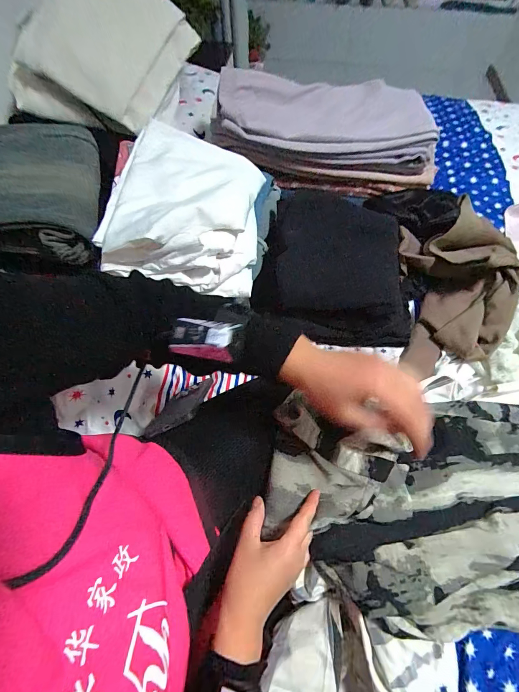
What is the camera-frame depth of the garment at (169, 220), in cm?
54.7
